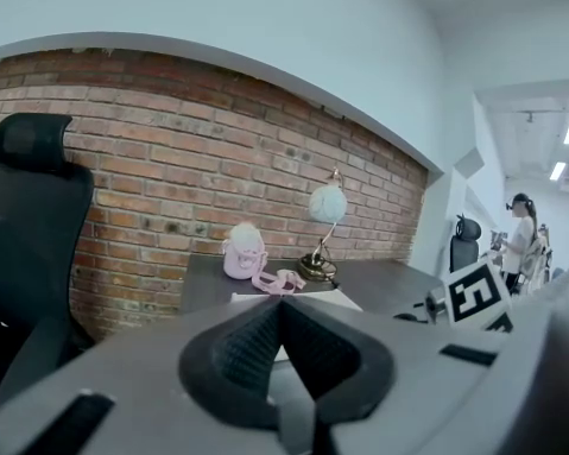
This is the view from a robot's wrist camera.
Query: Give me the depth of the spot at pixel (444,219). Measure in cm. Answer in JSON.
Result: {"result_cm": 102.5}
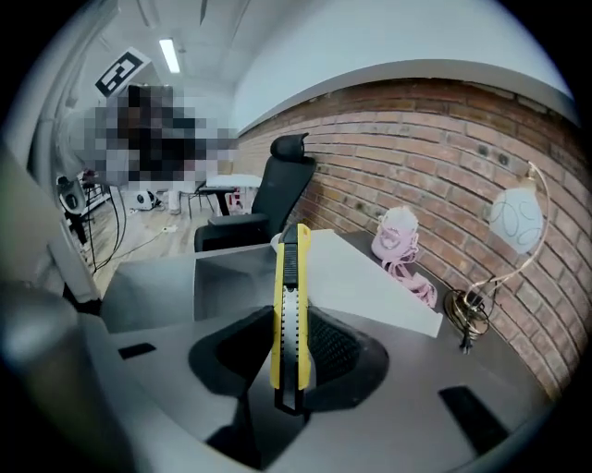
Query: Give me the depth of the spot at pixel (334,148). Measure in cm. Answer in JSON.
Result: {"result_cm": 65.6}
